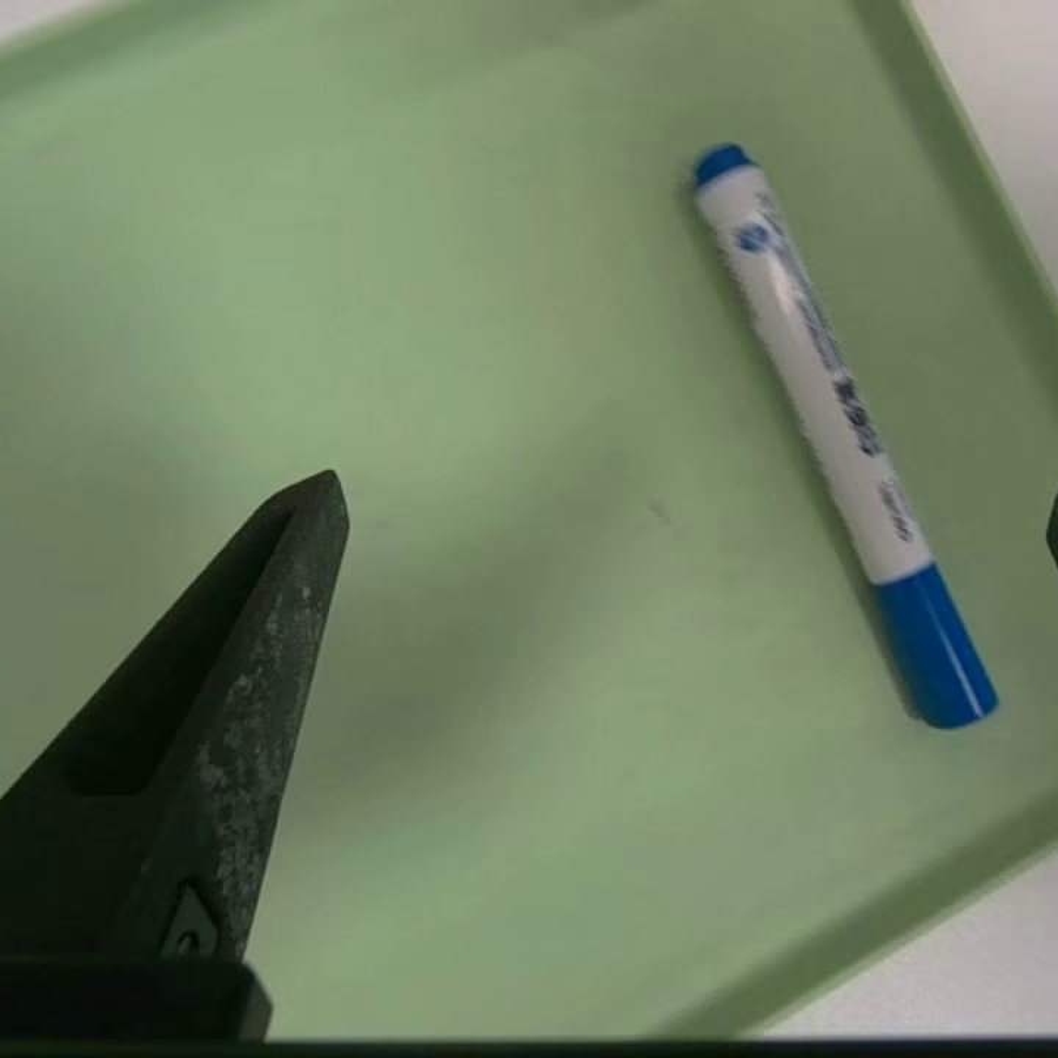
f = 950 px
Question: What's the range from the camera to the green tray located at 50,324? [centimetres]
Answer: Depth: 21.0 centimetres.

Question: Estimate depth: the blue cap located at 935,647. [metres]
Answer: Around 0.219 metres.

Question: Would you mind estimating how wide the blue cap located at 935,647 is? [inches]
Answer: About 0.7 inches.

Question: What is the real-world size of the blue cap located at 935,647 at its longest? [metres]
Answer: 0.038 metres, roughly.

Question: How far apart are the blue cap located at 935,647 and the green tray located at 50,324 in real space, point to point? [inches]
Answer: roughly 8.4 inches

